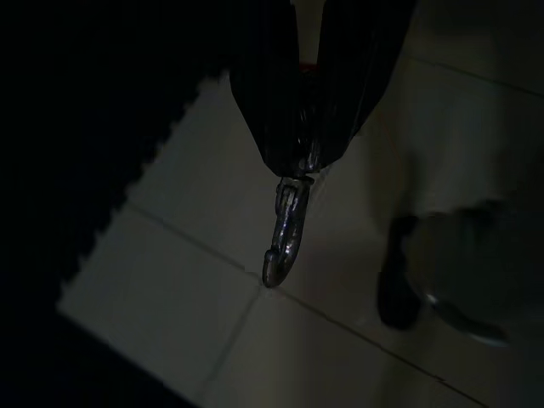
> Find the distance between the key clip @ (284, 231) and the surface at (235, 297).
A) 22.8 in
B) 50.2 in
A) 22.8 in
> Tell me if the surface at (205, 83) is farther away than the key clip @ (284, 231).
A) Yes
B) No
A) Yes
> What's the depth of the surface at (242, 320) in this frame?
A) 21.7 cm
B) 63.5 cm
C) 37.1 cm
B) 63.5 cm
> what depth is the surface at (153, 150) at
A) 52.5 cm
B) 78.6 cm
B) 78.6 cm
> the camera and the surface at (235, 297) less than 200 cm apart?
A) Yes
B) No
A) Yes
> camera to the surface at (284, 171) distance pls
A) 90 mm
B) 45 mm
A) 90 mm
